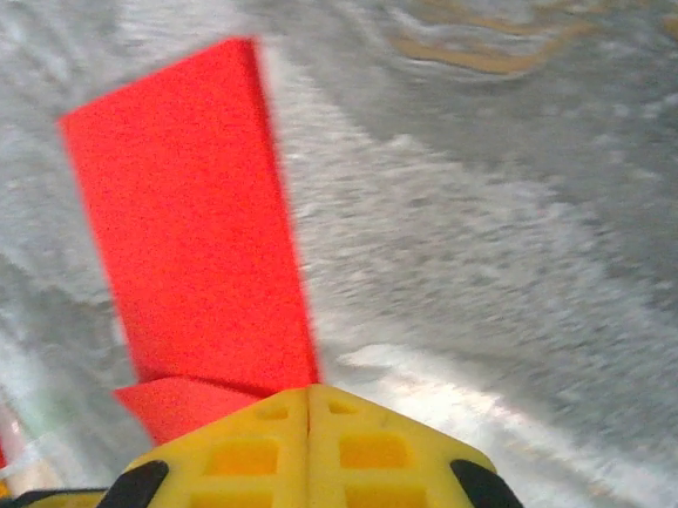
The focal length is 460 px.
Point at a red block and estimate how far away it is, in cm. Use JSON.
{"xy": [174, 151], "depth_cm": 14.0}
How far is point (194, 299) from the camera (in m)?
0.152
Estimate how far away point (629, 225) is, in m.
0.073
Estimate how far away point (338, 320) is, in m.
0.116
